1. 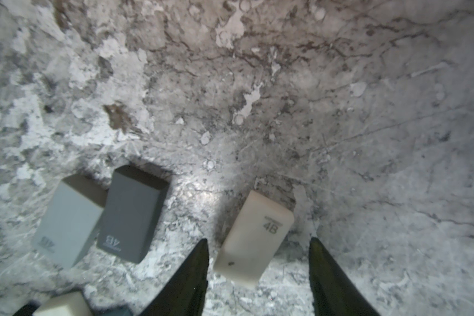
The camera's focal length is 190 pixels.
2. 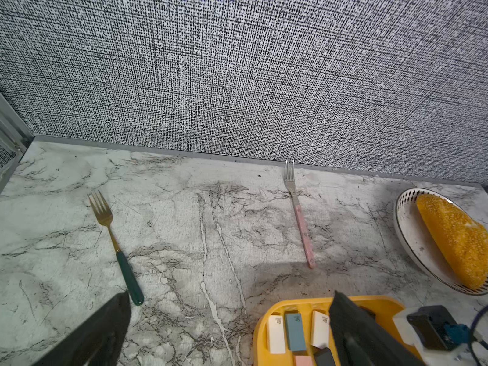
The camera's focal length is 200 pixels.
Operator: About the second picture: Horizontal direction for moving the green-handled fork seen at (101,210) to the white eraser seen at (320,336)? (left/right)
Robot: right
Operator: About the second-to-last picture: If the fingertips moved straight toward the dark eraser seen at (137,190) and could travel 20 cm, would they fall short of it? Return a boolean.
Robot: False
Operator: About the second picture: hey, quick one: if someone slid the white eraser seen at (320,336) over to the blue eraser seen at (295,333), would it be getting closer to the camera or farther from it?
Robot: farther
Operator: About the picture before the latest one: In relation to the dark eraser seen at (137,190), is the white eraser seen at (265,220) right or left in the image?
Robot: right
